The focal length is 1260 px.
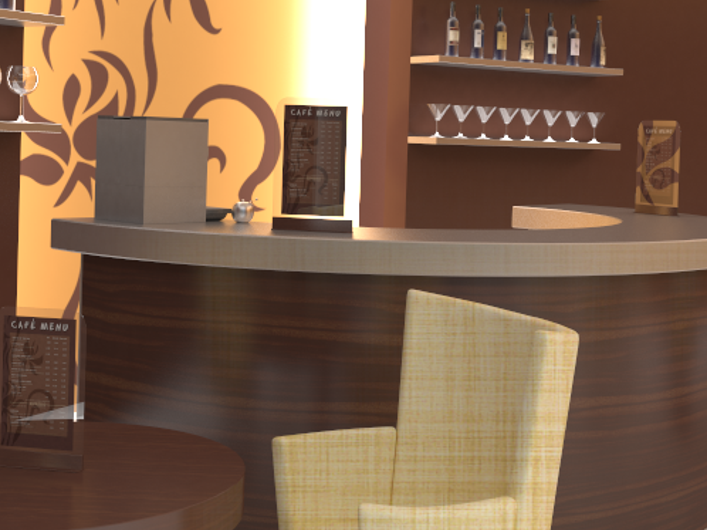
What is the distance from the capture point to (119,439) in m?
2.99

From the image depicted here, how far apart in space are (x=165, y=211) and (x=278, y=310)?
57 centimetres

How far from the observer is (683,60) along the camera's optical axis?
7417 mm

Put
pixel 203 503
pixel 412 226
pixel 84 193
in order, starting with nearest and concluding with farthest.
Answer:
pixel 203 503, pixel 84 193, pixel 412 226

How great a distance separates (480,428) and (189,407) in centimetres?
115

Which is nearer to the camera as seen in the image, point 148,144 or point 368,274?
point 368,274

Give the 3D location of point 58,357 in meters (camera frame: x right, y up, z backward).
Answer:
(-0.62, -0.19, -2.72)

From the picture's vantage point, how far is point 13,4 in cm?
490

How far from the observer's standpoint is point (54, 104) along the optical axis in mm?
6115

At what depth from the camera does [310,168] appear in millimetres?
3922

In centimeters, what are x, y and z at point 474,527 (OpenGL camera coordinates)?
(24, -52, -253)

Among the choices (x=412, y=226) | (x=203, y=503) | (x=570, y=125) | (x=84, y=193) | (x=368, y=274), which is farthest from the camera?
(x=570, y=125)

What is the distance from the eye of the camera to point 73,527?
2.34m

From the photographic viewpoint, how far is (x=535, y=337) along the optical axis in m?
2.55

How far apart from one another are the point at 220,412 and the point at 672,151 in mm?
2517

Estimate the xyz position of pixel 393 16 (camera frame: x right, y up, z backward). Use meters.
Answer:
(0.22, 1.34, -6.70)

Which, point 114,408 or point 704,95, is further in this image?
point 704,95

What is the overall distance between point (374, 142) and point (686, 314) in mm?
4063

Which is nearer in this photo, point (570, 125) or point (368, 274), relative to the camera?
point (368, 274)

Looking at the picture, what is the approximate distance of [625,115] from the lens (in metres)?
7.31

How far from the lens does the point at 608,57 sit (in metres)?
7.23

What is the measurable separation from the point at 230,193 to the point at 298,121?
2974mm

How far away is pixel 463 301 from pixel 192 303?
106 cm
